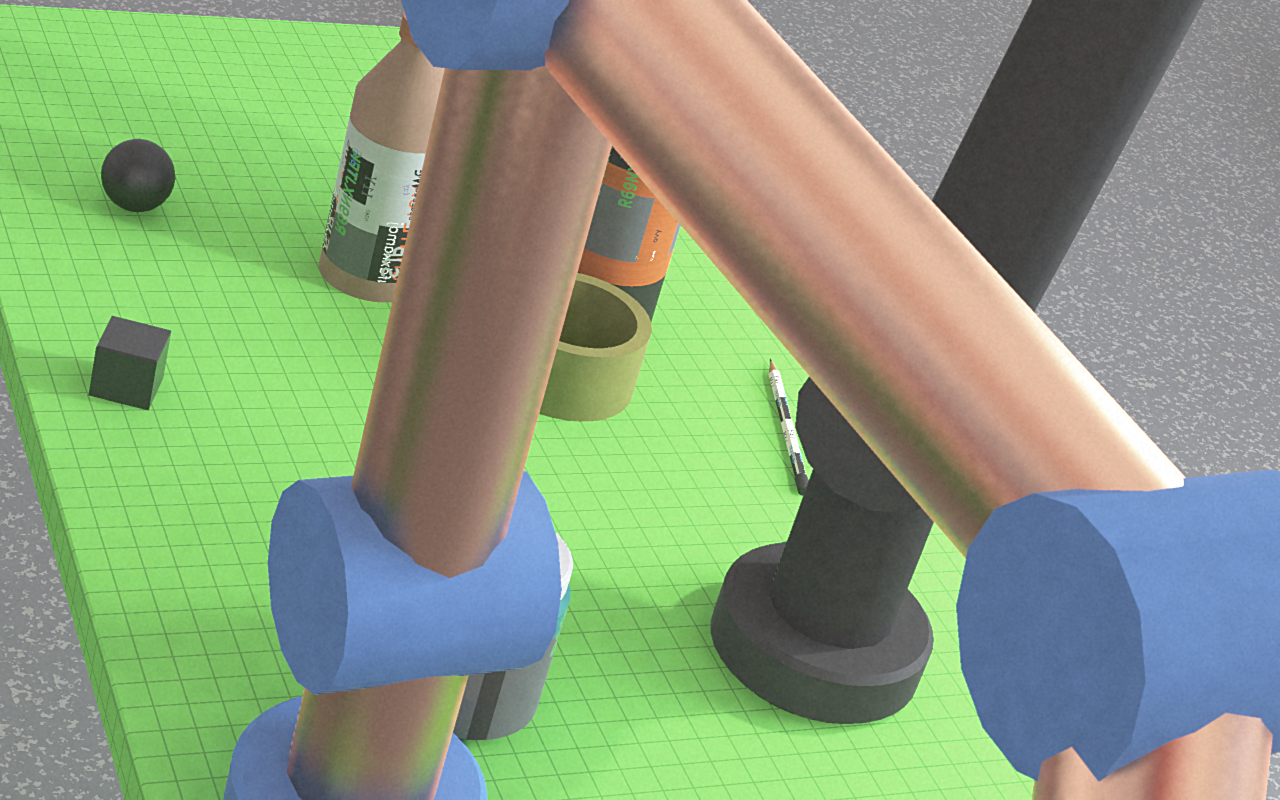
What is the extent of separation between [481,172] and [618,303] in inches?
23.47

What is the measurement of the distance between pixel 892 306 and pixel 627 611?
0.569m

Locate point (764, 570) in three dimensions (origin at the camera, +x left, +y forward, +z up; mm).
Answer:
(-68, 1339, -94)

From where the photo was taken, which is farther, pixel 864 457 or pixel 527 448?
pixel 864 457

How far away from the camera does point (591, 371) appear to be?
145.7 cm

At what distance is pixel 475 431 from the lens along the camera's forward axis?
0.984m

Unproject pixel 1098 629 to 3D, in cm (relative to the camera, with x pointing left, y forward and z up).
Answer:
(-13.7, 72.8, -6.9)

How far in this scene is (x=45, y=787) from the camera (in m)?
1.975

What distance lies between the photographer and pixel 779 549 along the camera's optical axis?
4.459ft

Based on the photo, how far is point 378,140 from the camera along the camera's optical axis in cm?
146.9

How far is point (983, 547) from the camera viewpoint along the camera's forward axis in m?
0.775

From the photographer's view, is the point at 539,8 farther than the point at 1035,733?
Yes

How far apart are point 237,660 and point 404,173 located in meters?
0.375

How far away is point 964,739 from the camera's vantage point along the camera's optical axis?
131.9cm

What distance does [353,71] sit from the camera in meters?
1.778

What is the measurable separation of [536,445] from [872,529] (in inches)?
10.43

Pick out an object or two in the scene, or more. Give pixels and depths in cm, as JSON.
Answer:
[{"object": "pencil", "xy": [788, 429], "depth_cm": 151.5}, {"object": "ball", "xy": [138, 175], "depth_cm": 151.6}]
